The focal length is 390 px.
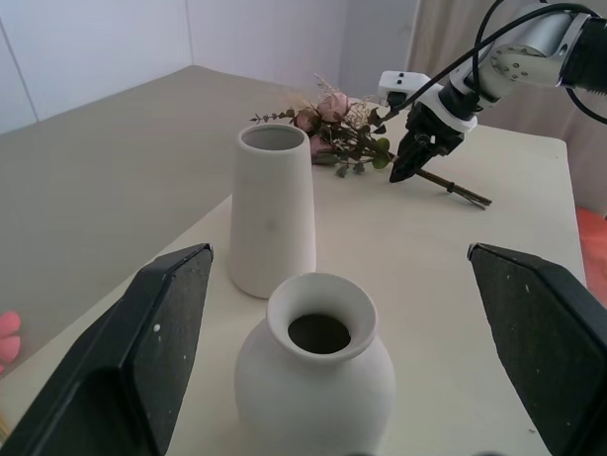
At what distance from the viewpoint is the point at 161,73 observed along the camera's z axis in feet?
2.710

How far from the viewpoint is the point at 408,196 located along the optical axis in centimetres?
49.7

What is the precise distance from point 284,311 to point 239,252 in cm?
16.3

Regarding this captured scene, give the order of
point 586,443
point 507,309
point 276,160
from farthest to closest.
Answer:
point 276,160, point 507,309, point 586,443

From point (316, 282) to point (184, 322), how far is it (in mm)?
103

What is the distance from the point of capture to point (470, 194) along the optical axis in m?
0.474

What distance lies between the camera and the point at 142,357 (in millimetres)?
61

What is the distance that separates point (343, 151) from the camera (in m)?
0.529

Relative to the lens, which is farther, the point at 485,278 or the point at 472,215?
the point at 472,215

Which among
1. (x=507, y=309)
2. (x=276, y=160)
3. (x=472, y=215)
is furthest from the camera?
(x=472, y=215)

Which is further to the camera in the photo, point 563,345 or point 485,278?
point 485,278

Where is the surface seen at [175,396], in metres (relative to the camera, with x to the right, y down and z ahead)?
(-0.025, 0.033, 0.074)

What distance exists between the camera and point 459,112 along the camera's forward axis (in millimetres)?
434

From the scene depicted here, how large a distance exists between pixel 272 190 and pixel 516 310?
220 millimetres

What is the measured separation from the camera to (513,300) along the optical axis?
0.270 ft

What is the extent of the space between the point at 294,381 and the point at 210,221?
11.62 inches

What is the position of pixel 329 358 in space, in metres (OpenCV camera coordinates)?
(0.010, 0.051, 0.150)

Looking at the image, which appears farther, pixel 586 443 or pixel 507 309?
pixel 507 309

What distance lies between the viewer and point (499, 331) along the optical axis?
0.088 metres

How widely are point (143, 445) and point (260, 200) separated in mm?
231

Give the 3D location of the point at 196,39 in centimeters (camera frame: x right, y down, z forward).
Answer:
(-24.3, -42.8, 87.6)

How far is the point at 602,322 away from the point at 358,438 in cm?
13.2

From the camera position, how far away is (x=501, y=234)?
43.9 cm
